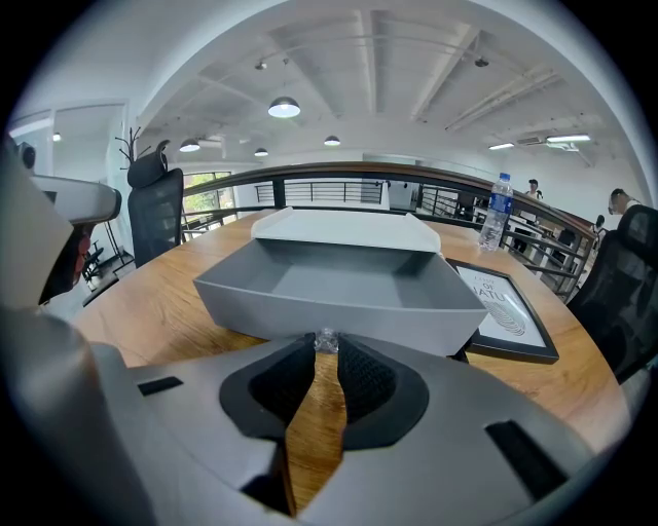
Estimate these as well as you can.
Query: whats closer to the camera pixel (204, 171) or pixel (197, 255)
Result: pixel (197, 255)
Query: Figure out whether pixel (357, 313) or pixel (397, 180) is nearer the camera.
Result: pixel (357, 313)
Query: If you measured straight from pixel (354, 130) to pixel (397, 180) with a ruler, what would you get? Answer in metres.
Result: around 5.69 metres
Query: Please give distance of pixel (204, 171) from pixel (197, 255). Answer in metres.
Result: around 6.19 metres
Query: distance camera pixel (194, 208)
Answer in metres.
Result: around 4.42 metres
